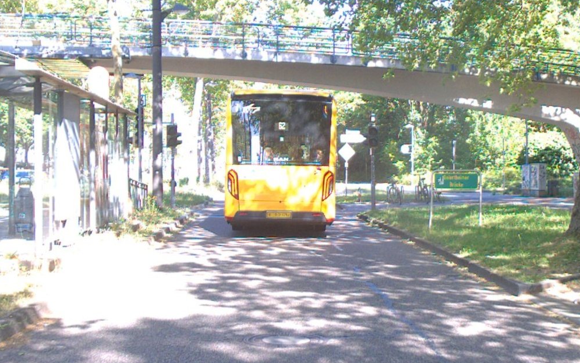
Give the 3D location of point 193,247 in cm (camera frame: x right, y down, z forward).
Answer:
(-187, 122, 1820)

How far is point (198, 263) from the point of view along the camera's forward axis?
15253mm

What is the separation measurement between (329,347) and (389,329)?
1.20 meters

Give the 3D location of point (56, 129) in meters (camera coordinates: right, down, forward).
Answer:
(-3.48, -0.74, 14.09)

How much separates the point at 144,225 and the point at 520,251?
9.54 meters

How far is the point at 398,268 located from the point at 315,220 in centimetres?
645

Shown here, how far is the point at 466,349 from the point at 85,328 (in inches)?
142

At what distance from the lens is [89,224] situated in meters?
16.3

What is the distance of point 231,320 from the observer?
964 centimetres

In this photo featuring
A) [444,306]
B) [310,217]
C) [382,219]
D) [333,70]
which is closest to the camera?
[444,306]

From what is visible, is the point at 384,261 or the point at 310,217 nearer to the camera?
the point at 384,261

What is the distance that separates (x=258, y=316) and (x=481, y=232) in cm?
967

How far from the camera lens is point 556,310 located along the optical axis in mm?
10278

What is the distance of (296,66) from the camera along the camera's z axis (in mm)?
35977

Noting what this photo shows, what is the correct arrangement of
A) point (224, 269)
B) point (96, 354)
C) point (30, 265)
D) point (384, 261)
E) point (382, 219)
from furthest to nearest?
point (382, 219) → point (384, 261) → point (224, 269) → point (30, 265) → point (96, 354)

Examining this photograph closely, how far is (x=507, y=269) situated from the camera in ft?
42.3

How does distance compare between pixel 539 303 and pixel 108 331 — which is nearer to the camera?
pixel 108 331

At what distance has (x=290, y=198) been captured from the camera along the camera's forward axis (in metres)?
20.8

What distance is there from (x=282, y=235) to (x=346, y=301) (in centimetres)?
1093

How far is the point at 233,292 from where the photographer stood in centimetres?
1179

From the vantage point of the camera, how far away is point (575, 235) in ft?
50.7

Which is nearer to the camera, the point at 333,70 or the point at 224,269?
the point at 224,269

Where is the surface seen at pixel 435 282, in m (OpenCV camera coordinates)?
(2.00, 1.32, 12.91)
